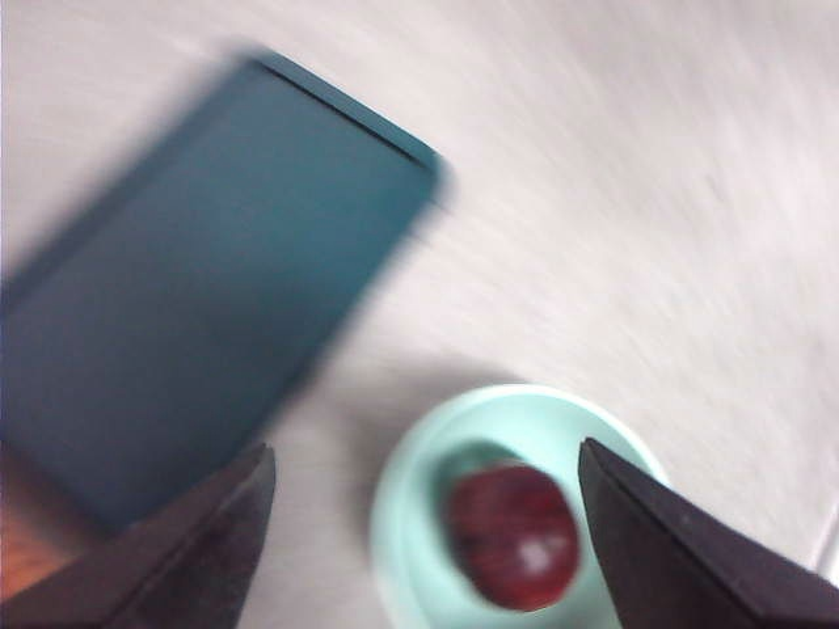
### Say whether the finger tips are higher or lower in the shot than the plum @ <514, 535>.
Higher.

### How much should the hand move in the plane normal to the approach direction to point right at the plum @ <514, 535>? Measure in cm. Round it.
3 centimetres right, 9 centimetres down.

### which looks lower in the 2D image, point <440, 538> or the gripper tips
Point <440, 538>.

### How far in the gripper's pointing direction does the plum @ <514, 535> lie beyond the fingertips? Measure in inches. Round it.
Approx. 3 inches.

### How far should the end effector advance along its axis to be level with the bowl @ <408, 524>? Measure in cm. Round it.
Approx. 13 centimetres.

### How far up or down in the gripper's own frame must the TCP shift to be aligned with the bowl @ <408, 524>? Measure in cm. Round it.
12 centimetres down.

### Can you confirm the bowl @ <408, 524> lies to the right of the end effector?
No.

